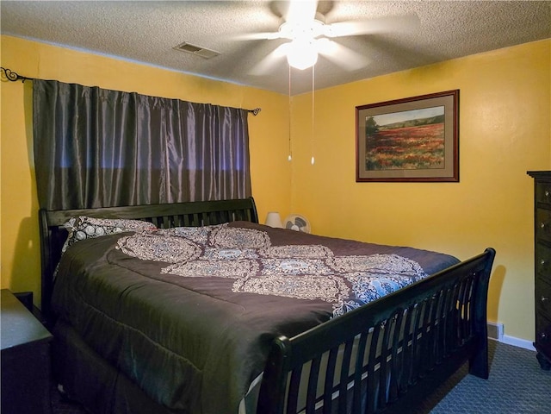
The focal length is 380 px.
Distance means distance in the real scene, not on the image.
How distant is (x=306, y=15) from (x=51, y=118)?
6.29 feet

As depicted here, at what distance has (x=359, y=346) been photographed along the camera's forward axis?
1496 millimetres

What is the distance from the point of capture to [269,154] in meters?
4.29

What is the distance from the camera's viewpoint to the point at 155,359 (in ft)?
5.10

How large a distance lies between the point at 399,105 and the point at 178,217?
2297 millimetres

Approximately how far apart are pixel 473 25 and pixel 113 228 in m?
2.82

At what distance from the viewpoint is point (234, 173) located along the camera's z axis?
12.6 feet

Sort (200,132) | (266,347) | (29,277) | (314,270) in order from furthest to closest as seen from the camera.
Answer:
(200,132)
(29,277)
(314,270)
(266,347)

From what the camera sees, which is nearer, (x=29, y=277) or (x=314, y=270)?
(x=314, y=270)

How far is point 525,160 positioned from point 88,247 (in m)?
3.19

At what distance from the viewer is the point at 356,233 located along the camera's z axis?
13.0ft

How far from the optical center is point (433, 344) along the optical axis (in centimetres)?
197

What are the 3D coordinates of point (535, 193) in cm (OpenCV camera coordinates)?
(171, -9, 246)

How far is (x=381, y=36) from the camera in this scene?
104 inches

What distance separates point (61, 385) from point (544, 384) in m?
2.97

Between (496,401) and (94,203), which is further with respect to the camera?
(94,203)

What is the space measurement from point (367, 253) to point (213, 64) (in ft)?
6.77

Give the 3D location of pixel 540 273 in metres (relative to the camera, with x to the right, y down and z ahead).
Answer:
(1.72, 0.43, 2.44)

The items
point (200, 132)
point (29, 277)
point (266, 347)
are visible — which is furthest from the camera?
point (200, 132)

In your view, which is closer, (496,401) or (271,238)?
(496,401)

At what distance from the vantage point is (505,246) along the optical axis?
300 centimetres

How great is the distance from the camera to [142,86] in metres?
3.22

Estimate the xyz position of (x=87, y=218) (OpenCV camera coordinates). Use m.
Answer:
(-1.33, 0.08, 2.67)
